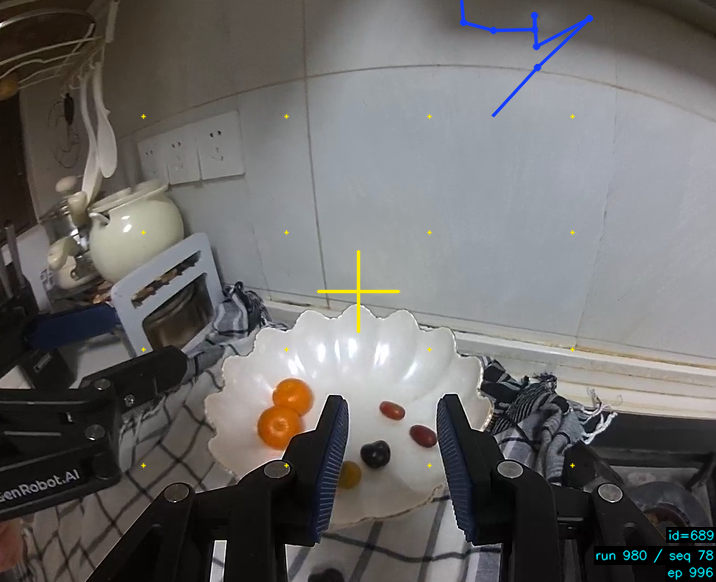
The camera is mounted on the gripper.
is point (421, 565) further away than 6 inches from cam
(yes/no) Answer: yes
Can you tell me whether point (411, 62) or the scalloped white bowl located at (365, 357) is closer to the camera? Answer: point (411, 62)
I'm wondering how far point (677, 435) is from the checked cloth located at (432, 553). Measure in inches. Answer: 12.3
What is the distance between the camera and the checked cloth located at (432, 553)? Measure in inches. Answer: 8.7
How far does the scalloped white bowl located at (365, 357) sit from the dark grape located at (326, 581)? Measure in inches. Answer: 10.7
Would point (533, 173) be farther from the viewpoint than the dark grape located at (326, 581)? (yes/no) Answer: yes
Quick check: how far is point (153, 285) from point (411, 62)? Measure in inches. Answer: 16.5
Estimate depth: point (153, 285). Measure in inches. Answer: 16.3
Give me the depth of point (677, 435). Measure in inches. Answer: 9.4
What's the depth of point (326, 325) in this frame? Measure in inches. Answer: 17.2
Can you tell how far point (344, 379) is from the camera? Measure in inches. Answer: 16.3
